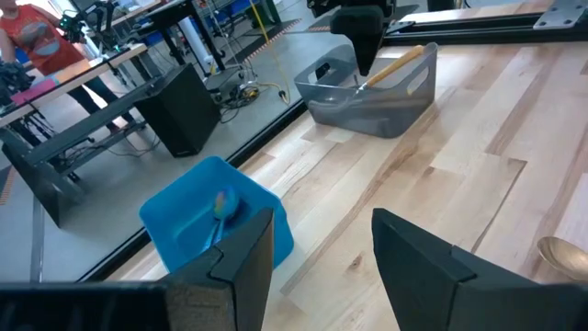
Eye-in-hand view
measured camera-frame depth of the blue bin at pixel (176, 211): 41.8 cm
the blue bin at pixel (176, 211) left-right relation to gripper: left
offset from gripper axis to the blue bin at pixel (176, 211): left: 18.0 cm, down: 14.5 cm
